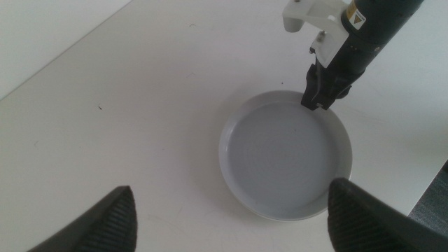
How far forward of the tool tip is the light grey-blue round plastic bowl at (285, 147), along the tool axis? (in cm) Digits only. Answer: 32.2
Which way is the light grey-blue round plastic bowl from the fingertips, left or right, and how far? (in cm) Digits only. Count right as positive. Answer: 8.7
